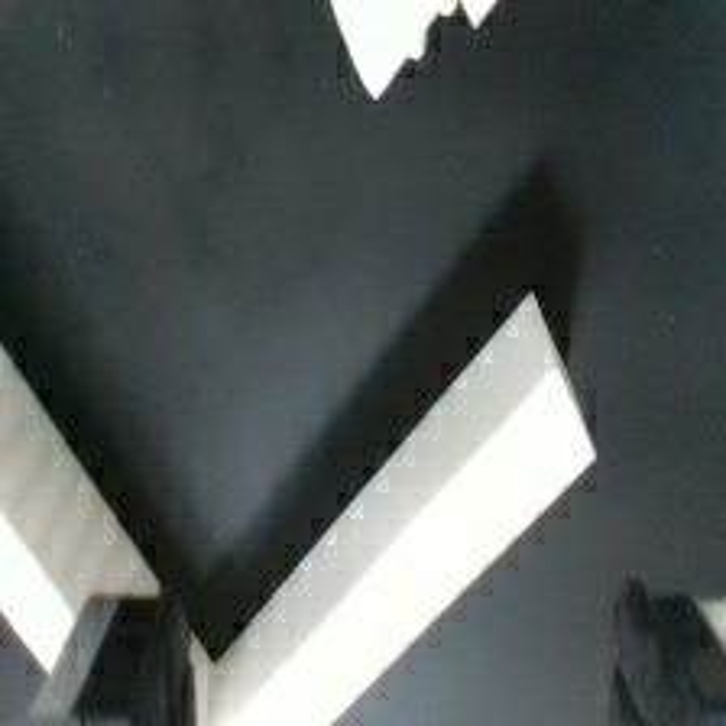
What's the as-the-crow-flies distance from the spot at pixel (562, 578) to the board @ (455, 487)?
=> 7 cm
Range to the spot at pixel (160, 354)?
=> 18 cm
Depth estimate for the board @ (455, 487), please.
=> 15 cm
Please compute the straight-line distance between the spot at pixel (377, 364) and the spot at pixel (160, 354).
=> 7 cm
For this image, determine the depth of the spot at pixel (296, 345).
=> 17 cm
